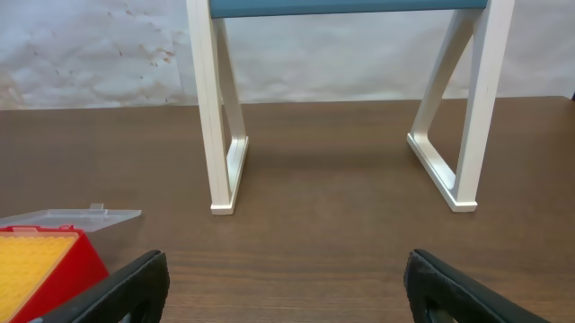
[request] Is the spot at pixel 50,281 less than 10 centimeters away from where the picture was taken? Answer yes or no.
[reply] No.
[request] What is the direct line distance between the spot at pixel 424,140 and the spot at pixel 157,238?
[reply] 39.1 centimeters.
[request] Depth reading at the spot at pixel 118,289?
[reply] 7.2 centimeters.
